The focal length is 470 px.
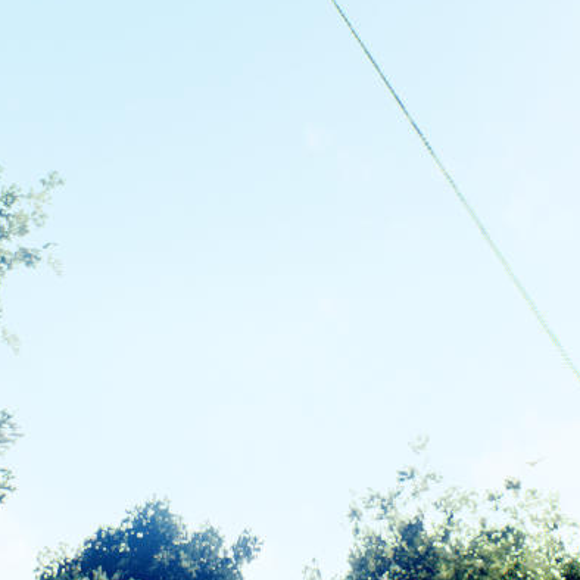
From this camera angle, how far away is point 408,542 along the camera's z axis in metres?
32.9

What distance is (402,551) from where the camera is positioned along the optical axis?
35.9m

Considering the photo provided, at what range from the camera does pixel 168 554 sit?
5466cm

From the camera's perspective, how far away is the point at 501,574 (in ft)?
107

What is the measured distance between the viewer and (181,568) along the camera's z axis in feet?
169

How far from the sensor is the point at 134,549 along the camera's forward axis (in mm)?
55560

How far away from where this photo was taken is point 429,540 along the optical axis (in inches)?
1329

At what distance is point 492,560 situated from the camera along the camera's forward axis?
107 ft
